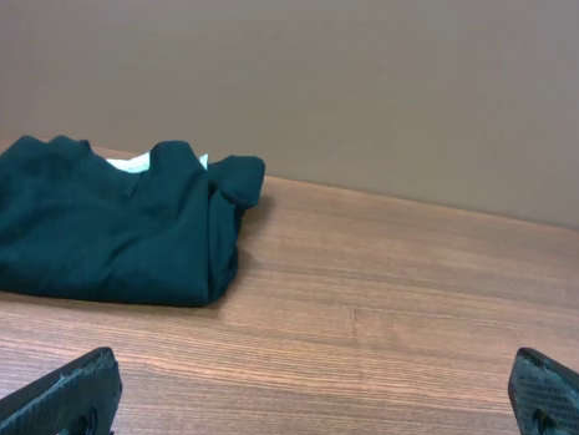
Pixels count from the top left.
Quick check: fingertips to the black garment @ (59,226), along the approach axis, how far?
9.3 inches
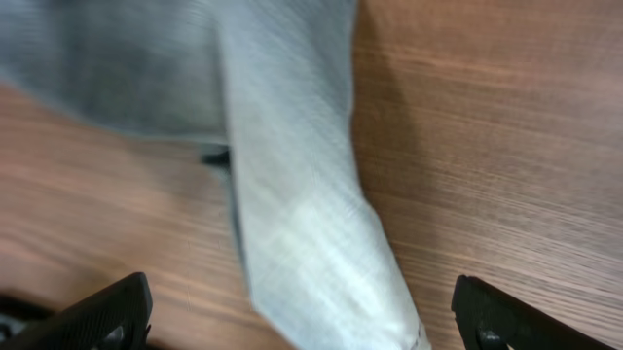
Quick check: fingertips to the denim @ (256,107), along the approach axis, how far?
4.2 inches
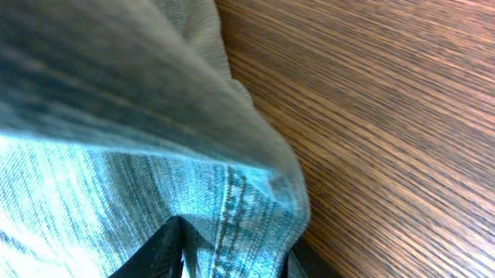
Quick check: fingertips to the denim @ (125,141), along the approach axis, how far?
0.7 inches
